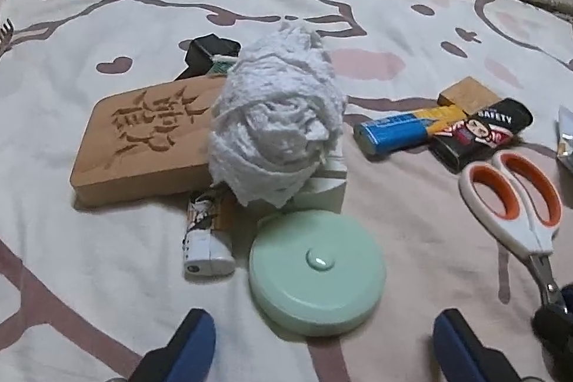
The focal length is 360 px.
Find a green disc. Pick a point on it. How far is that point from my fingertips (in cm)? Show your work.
Where the fingertips would meet: at (320, 314), depth: about 13.1 cm
Green disc: at (317, 274), depth: about 12.2 cm
Ahead = object depth - fingertip depth = 12.2 - 13.1 = -0.9 cm
Right of the fingertips: about -0.1 cm
Down from the fingertips: about -1.7 cm
Total distance = sqrt(ahead^2 + right^2 + down^2) = sqrt((-0.9)^2 + (-0.1)^2 + (-1.7)^2) = 1.9 cm
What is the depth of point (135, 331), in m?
0.102
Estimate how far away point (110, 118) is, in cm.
14.9
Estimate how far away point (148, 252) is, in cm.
12.5
